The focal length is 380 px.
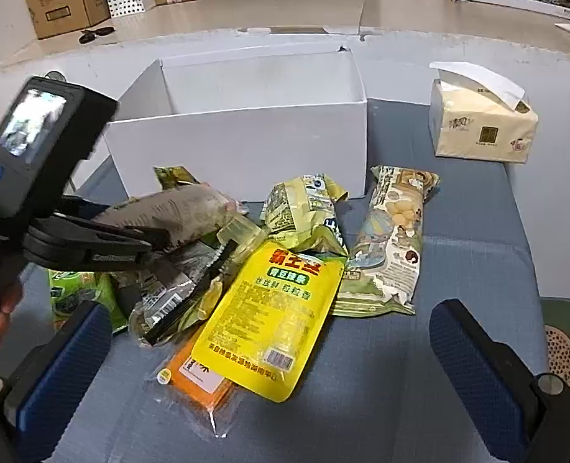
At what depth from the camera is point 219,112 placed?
0.355 m

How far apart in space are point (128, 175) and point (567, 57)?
66.5cm

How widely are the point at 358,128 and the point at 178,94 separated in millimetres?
327

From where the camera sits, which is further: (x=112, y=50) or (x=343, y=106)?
(x=112, y=50)

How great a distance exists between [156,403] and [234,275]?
12.5 centimetres

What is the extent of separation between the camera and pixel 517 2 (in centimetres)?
61.6

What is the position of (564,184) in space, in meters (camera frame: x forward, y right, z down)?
(0.585, 0.537, -0.075)

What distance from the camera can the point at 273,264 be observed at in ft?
1.015

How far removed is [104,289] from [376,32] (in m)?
0.504

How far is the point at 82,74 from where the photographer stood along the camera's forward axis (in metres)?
0.675

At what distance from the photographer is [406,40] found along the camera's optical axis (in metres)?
0.502

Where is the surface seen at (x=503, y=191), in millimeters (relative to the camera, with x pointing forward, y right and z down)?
(412, 269, -43)

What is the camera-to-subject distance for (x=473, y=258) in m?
0.349

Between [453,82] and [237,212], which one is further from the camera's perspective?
[453,82]

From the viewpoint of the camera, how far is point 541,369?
0.839 feet

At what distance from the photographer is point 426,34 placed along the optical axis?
48.7 cm

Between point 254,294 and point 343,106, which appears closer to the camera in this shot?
point 254,294

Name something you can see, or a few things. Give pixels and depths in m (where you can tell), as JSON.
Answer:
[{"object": "orange pack", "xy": [200, 380], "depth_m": 0.273}, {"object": "tissue box", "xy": [483, 125], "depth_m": 0.417}, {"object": "green seaweed pack", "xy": [82, 293]}, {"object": "yellow pack", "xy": [268, 312], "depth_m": 0.284}, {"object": "blue-grey table", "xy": [399, 417], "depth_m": 0.252}, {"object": "biscuit pack", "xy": [393, 237], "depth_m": 0.328}]
